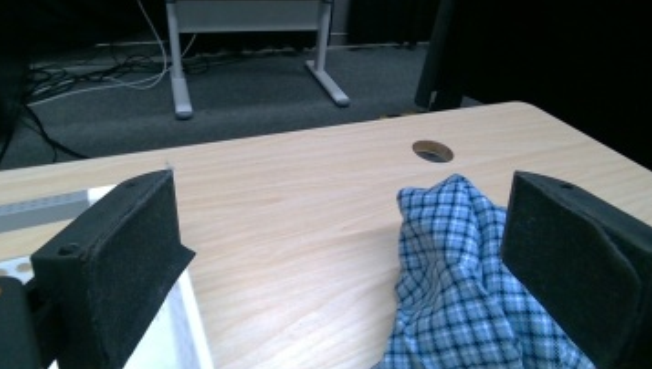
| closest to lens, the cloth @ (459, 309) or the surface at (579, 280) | the surface at (579, 280) |
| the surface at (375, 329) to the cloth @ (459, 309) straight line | 7.9 centimeters |
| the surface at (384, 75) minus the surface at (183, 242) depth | 199.1 centimeters |
